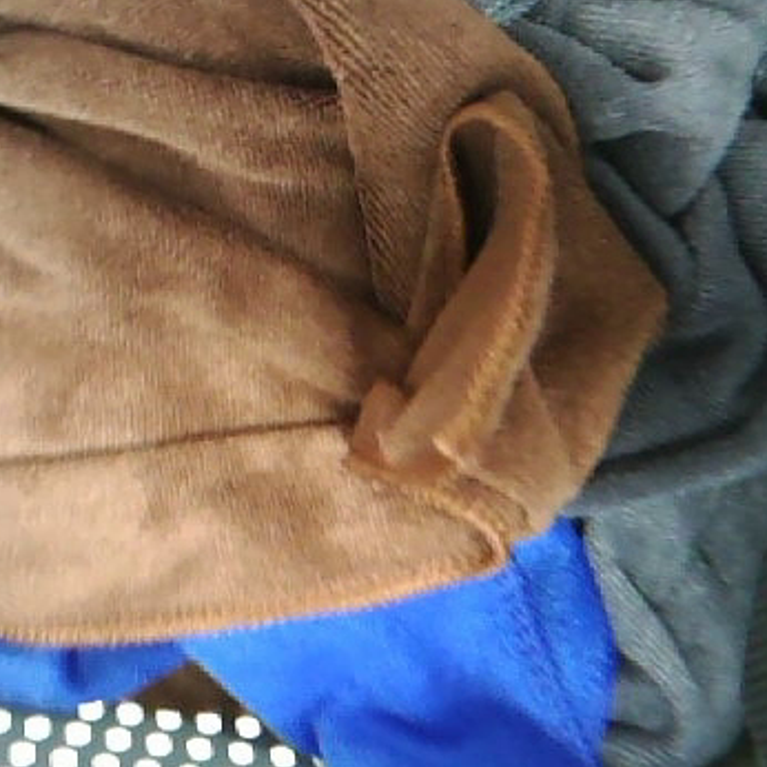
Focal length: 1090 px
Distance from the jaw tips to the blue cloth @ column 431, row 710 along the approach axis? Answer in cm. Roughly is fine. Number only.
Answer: 10
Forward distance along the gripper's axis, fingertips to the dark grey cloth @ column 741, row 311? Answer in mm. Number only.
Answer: 98
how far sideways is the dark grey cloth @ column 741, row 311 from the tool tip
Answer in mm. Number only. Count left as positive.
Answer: -84
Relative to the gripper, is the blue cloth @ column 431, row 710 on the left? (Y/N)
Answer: N
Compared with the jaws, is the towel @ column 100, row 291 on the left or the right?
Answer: left
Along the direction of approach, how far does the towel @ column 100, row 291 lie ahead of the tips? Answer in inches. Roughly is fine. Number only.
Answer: 4
